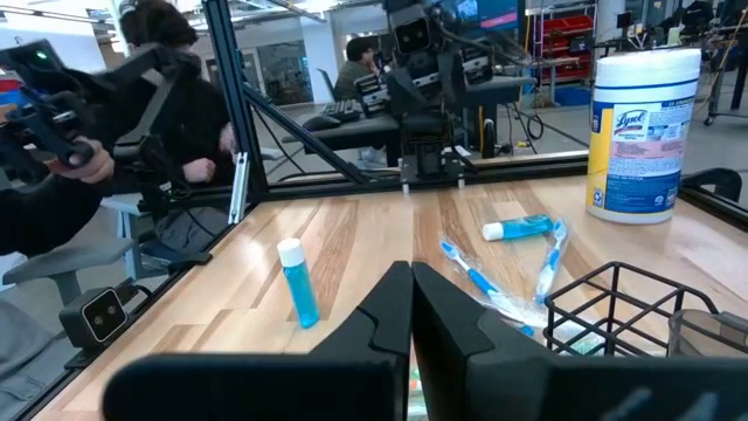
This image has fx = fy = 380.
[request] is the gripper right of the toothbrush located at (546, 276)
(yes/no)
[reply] No
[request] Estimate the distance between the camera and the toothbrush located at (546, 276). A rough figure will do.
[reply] About 42 centimetres from the camera.
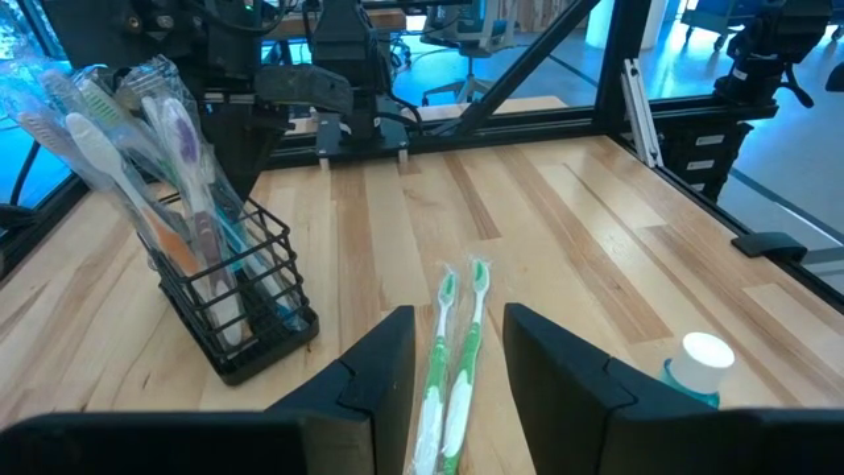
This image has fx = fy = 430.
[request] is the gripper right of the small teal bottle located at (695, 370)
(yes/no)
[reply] No
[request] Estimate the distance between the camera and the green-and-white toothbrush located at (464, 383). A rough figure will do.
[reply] About 29 centimetres from the camera.
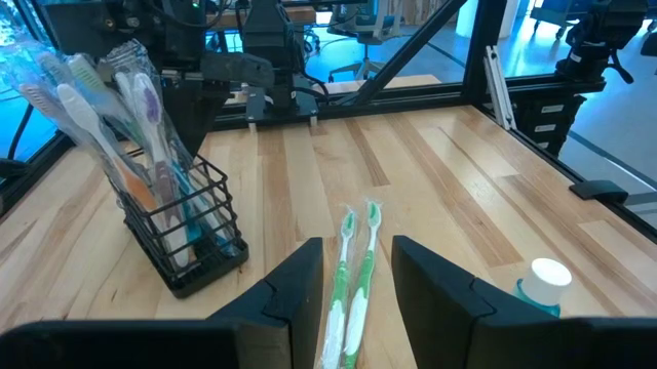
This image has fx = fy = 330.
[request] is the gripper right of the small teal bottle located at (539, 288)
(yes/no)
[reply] No
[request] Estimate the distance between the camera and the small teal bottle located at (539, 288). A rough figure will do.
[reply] About 20 centimetres from the camera.
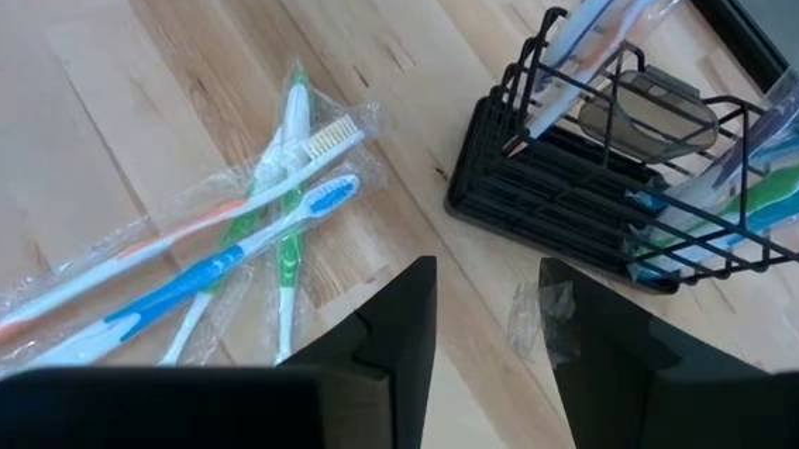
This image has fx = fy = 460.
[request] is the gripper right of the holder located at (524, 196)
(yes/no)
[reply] No
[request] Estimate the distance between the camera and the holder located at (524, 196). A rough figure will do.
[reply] About 23 centimetres from the camera.
